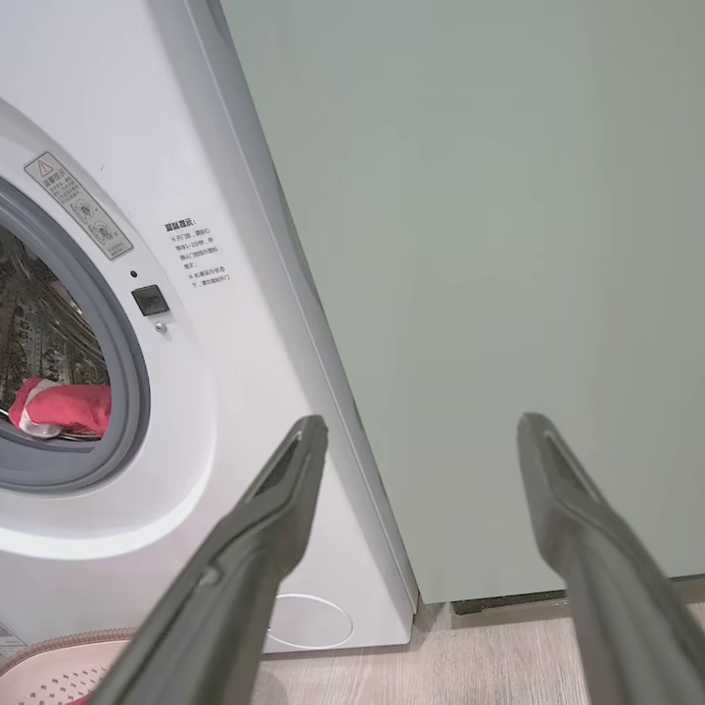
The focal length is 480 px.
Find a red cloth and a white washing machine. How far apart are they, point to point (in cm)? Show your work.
Red cloth: pixel (55, 407), depth ≈ 53.8 cm
White washing machine: pixel (42, 226), depth ≈ 35.2 cm
Gap in the image plane ≈ 19.5 cm
Depth gap = 53.8 - 35.2 = 18.6 cm
Total distance = sqrt(gap in the image plane^2 + depth gap^2) = sqrt(19.5^2 + 18.6^2) = 26.9 cm
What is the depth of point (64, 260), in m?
0.364
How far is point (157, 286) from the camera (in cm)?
37.3
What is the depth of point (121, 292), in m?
0.379
